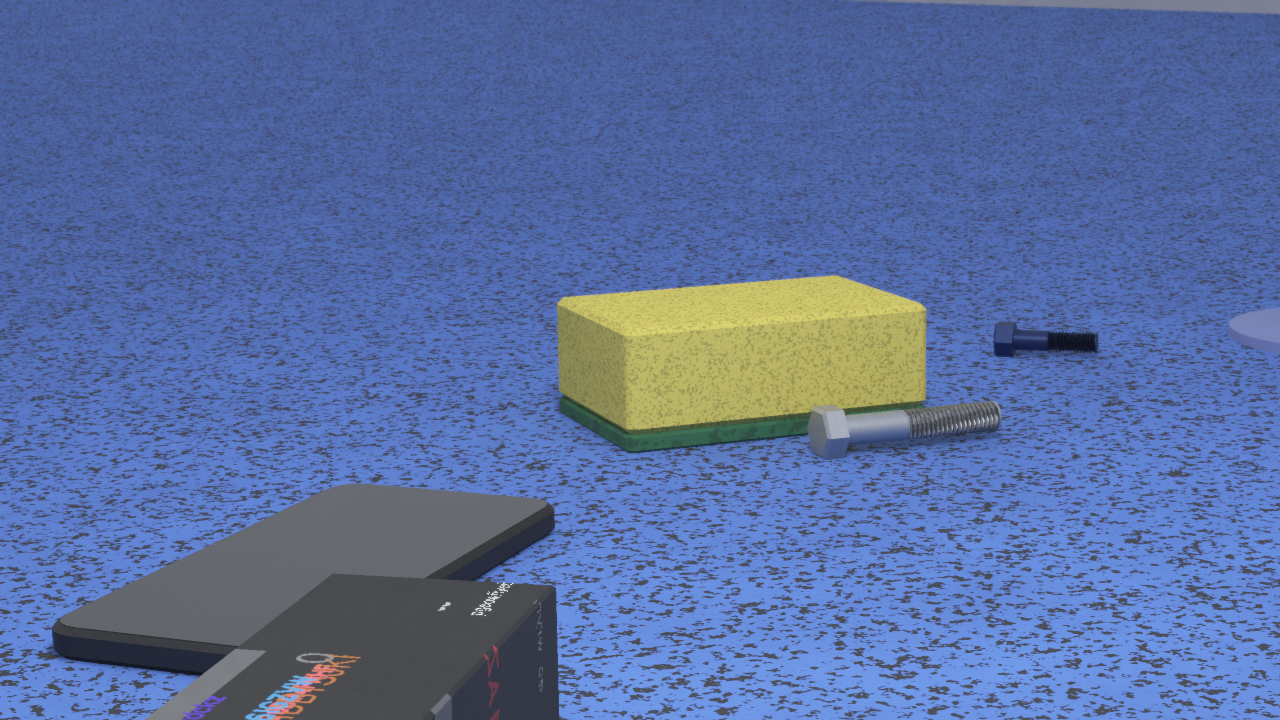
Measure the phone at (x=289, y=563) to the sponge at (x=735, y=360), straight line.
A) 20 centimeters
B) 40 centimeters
A)
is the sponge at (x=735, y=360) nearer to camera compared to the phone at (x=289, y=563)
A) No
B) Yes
A)
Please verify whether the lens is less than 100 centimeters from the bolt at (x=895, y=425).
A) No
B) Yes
B)
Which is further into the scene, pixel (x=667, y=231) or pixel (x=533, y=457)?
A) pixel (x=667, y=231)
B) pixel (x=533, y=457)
A)
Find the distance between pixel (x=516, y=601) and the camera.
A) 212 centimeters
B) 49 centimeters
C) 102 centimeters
B)
